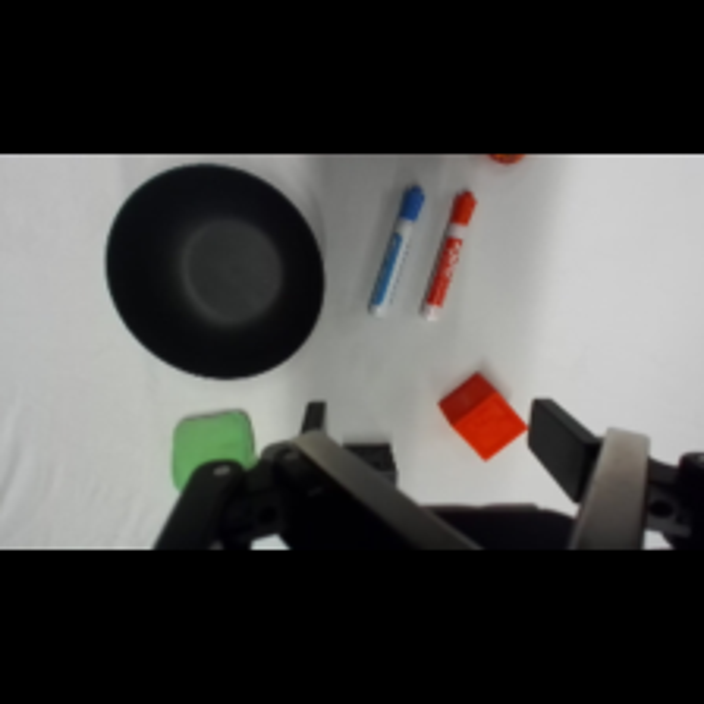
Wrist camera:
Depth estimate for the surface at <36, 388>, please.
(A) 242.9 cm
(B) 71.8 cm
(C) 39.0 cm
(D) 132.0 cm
C
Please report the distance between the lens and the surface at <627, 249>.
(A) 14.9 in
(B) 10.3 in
A
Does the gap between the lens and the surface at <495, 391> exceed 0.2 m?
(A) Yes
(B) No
A
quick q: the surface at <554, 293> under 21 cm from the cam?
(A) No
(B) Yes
A
